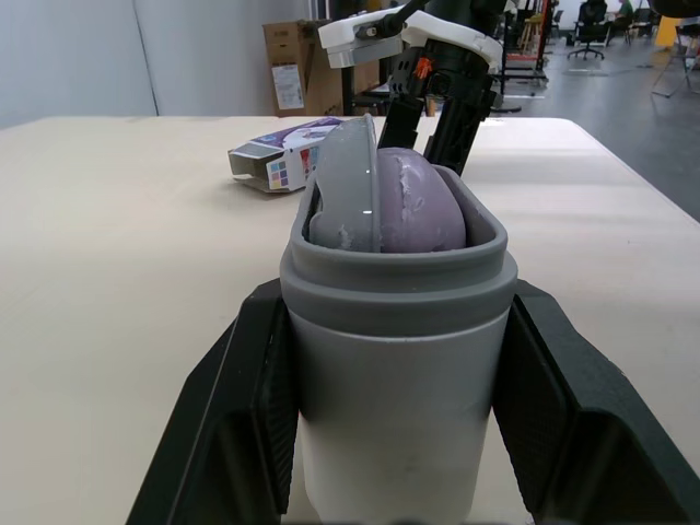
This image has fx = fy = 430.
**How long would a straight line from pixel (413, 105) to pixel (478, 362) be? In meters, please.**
0.233 meters

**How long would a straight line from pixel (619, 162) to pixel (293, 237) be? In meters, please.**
0.473 meters

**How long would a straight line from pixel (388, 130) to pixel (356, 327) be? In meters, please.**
0.245 meters

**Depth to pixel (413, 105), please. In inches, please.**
10.7 inches

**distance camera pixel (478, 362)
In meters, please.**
0.071 meters

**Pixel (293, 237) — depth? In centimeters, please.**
7.2 centimeters

